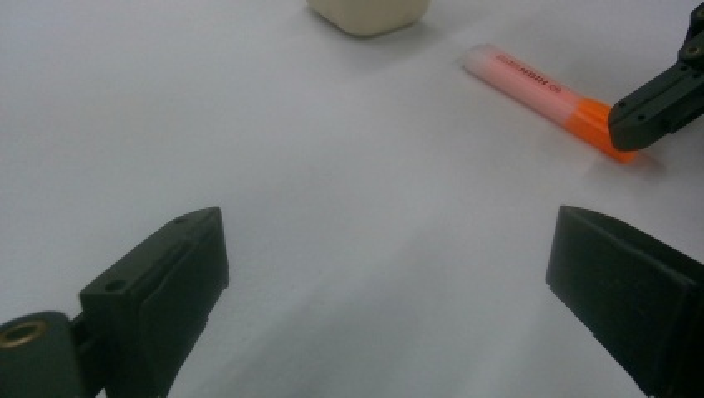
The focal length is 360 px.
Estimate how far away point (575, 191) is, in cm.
18.5
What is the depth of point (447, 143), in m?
0.202
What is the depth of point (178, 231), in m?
0.078
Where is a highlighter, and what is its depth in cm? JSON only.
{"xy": [548, 98], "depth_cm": 21.6}
